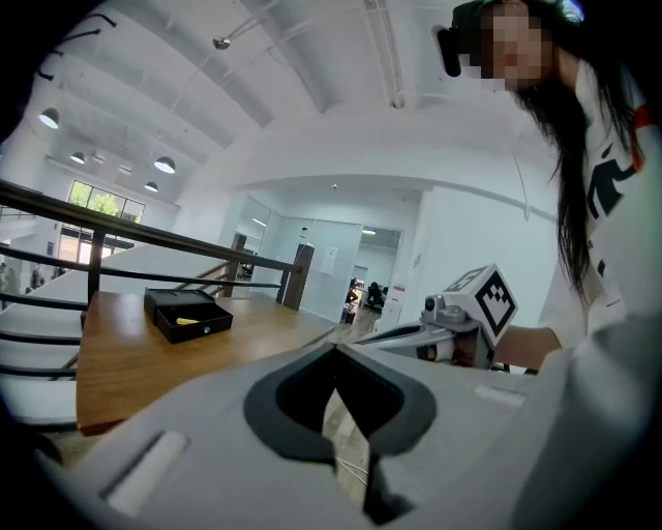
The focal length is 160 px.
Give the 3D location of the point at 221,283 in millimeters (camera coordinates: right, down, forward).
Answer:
(-759, 114, 940)

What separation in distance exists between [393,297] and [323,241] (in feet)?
6.900

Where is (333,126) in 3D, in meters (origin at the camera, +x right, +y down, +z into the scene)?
(0.015, -2.014, 1.808)

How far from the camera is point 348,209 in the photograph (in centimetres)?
349.7

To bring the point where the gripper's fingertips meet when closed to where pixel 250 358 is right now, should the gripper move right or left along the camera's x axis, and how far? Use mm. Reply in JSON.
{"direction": "left", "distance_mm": 248}

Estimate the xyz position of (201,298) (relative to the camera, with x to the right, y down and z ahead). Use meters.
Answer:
(-0.527, 0.129, 0.512)

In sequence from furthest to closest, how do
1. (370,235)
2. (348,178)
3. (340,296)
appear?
(370,235) > (340,296) > (348,178)

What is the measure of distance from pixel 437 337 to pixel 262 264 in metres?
1.311

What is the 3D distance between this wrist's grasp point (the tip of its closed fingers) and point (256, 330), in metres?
0.598

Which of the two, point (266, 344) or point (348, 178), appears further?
point (348, 178)

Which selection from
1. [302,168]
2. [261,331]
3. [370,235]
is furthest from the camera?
[370,235]

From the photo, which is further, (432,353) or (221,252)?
(221,252)

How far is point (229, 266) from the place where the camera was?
2268mm

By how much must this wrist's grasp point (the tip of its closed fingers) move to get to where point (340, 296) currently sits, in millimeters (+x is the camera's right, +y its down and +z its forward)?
(179, 629, 3378)

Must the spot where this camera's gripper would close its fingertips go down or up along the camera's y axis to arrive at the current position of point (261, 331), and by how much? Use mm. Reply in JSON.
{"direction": "down", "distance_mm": 213}

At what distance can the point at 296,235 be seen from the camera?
4.008 meters

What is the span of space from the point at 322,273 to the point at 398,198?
2.458 m

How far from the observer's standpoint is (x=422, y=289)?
1.258 metres

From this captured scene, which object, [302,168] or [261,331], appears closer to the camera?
[261,331]

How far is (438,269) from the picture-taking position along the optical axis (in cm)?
122.3

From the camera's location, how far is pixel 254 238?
13.503 feet

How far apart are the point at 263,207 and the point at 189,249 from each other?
144.81 inches

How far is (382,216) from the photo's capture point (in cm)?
323.9

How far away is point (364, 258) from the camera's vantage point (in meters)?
5.367

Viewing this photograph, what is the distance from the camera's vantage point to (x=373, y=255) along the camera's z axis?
17.325 ft

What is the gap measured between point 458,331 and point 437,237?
1417 mm

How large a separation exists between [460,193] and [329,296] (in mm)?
3073
